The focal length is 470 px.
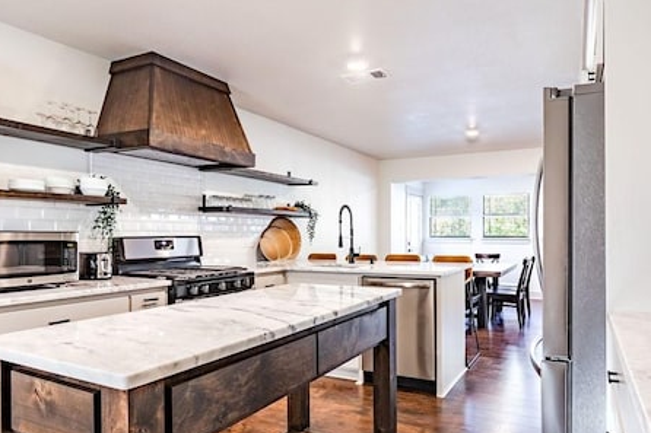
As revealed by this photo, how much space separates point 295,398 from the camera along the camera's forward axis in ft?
8.59

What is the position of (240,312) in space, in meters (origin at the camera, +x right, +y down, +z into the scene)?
(-0.32, 0.37, 1.79)

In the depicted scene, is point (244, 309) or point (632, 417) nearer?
point (632, 417)

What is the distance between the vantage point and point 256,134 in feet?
17.0

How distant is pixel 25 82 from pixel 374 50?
7.45ft

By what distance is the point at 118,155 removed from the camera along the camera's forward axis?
144 inches

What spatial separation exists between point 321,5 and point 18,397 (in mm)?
2316

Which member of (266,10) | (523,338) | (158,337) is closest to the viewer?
(158,337)

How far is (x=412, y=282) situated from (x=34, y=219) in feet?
8.69

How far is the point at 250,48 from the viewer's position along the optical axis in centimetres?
336

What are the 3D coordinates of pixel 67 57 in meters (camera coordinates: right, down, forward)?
(-1.75, -1.08, 3.39)

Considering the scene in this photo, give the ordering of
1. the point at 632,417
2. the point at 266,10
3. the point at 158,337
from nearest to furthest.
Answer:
the point at 632,417, the point at 158,337, the point at 266,10

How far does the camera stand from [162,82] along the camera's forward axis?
346 centimetres

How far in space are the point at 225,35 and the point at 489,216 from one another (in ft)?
23.9

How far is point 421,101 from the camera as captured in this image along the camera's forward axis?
455 cm

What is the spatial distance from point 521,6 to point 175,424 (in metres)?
2.71

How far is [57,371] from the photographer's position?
118 centimetres

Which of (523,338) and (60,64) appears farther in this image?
(523,338)

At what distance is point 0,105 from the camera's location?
9.87ft

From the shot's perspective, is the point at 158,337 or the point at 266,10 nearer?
the point at 158,337

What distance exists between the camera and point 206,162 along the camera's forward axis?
400cm

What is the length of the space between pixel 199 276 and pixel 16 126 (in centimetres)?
142

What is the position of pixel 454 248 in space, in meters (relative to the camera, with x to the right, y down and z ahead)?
(2.68, 0.67, 9.45)
